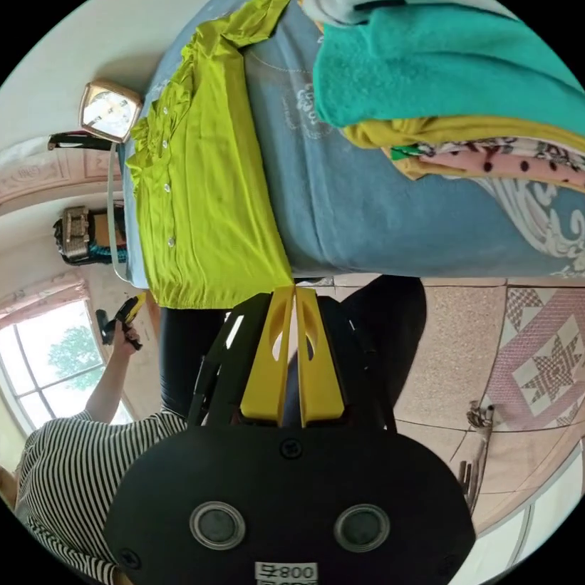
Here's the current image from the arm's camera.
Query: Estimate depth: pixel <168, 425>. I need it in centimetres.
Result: 33.8 centimetres
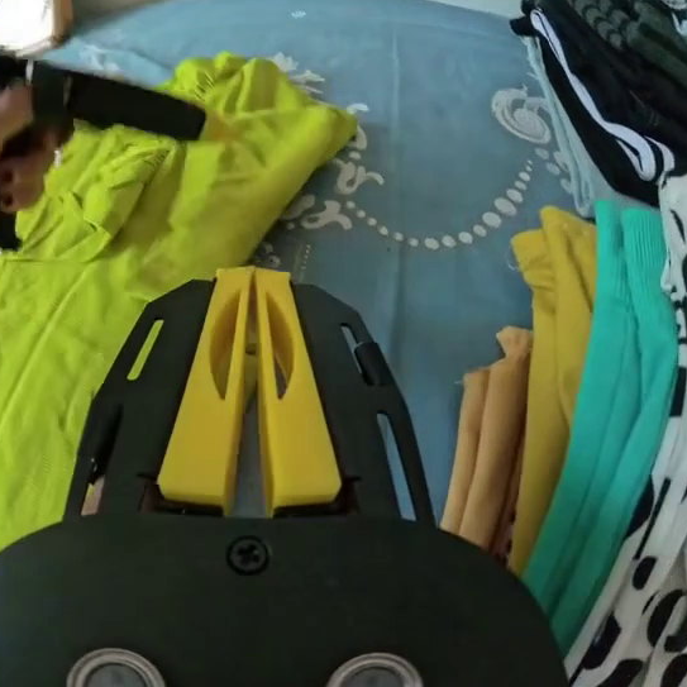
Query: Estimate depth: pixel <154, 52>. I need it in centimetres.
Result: 37.0 centimetres
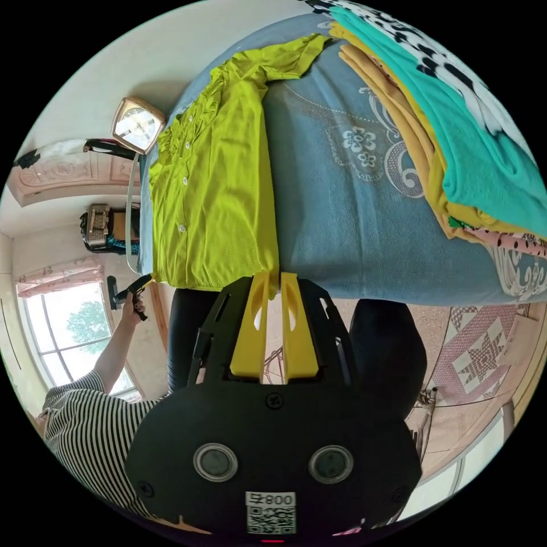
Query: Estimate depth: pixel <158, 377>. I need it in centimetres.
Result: 270.5 centimetres
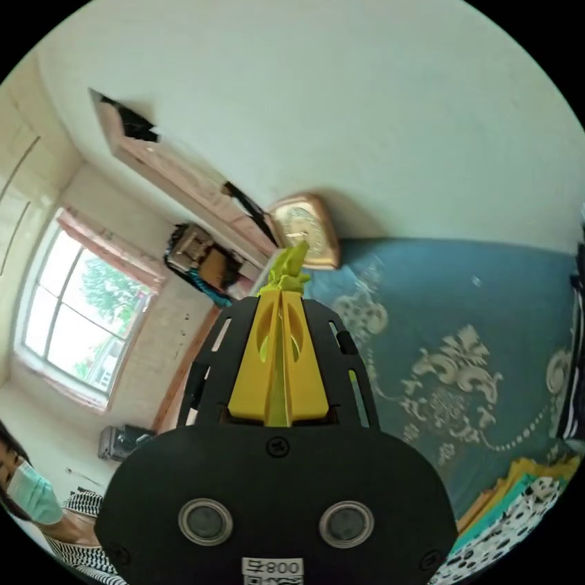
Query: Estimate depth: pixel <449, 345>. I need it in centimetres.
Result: 48.8 centimetres
